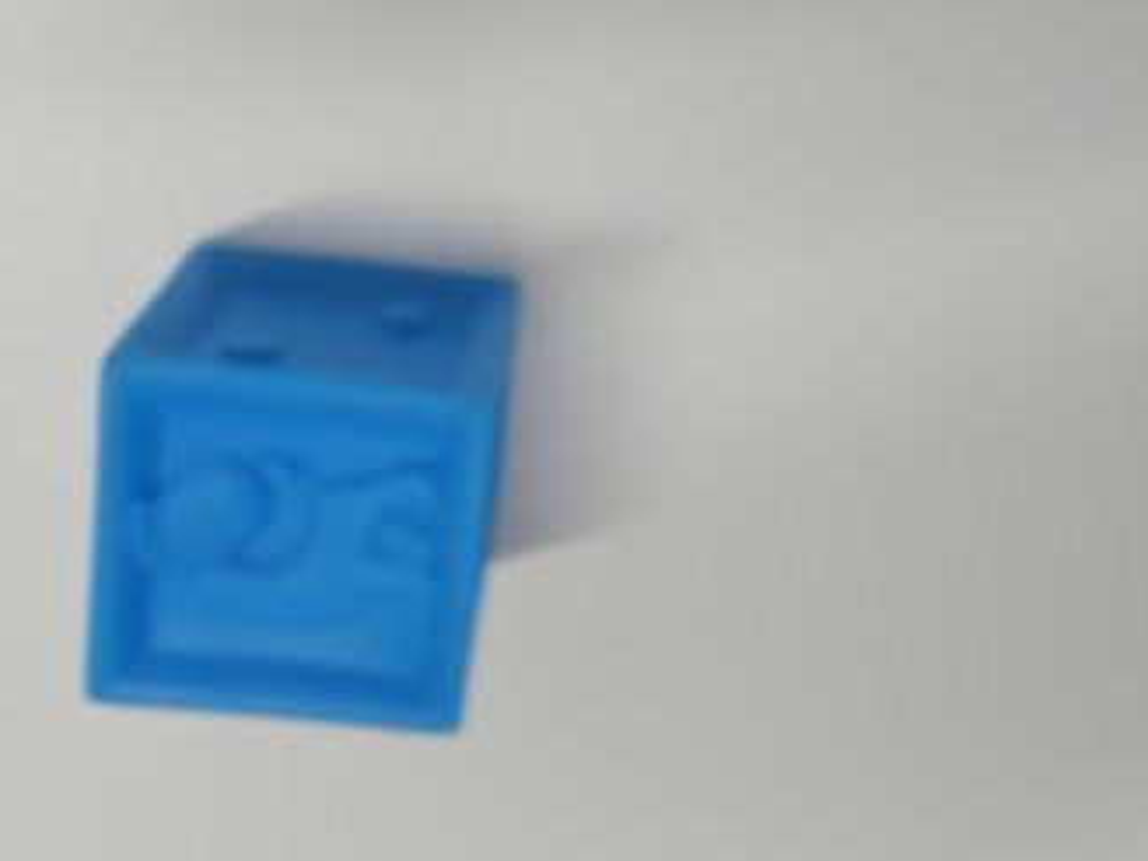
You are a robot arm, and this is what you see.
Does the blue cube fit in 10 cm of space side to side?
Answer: yes
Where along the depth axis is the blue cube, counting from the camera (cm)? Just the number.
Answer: 24.3
